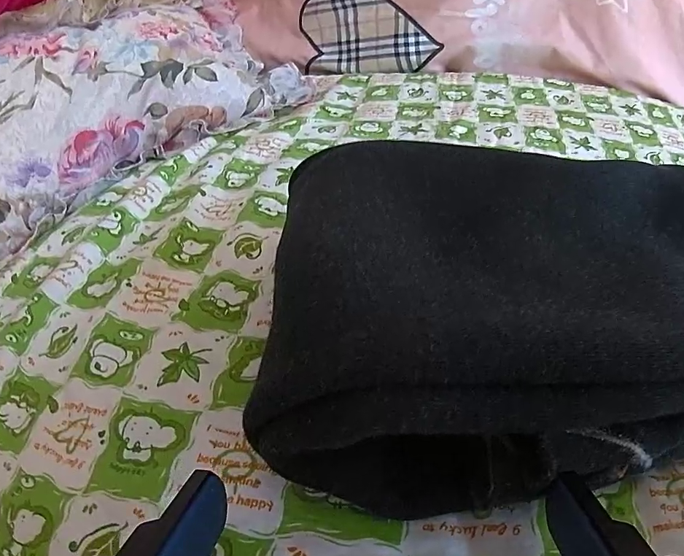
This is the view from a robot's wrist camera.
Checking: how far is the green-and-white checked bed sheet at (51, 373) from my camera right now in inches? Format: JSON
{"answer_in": 7.3}

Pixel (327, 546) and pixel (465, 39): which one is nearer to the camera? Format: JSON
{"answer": "pixel (327, 546)"}

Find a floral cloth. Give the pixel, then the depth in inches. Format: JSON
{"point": [80, 103], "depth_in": 13.5}

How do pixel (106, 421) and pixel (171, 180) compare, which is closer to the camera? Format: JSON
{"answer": "pixel (106, 421)"}

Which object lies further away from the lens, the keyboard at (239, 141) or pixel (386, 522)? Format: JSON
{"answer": null}

